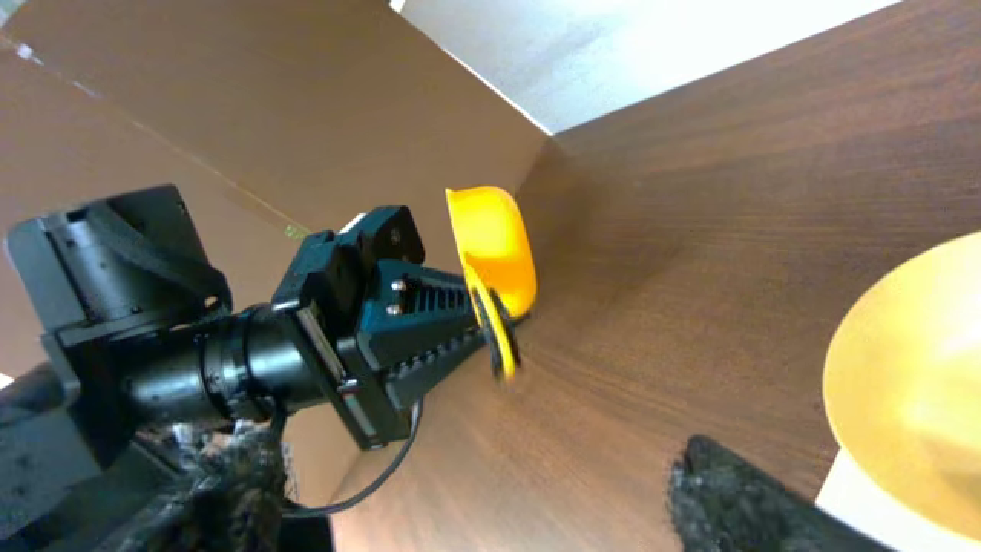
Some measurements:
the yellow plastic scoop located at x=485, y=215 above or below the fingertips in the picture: above
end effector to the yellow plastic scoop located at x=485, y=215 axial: 136 millimeters
